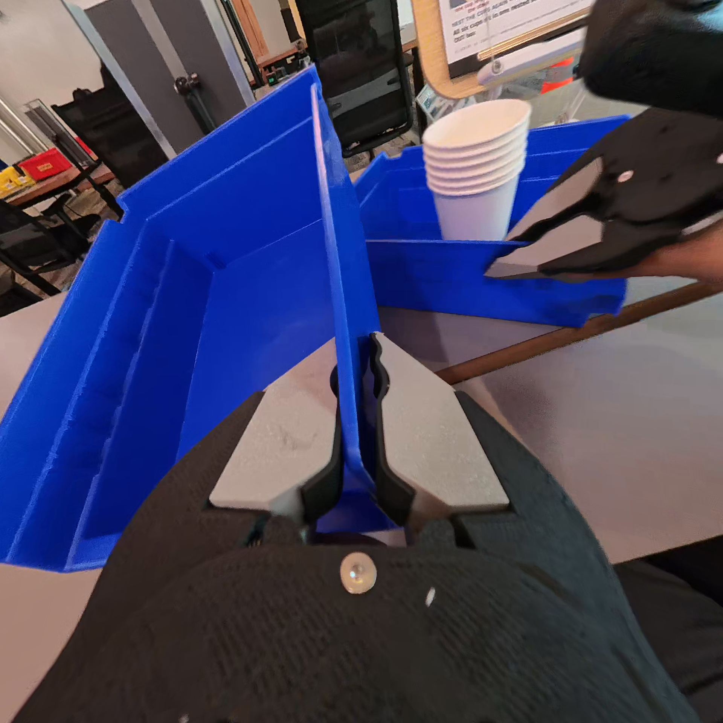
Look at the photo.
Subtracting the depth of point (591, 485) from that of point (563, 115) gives 275 millimeters.
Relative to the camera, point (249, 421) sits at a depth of 83 millimeters.
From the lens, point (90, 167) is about 1832 millimeters away.
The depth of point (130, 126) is 1530 millimeters.
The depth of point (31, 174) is 2016 millimeters.
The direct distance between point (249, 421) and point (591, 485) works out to 246 millimeters.
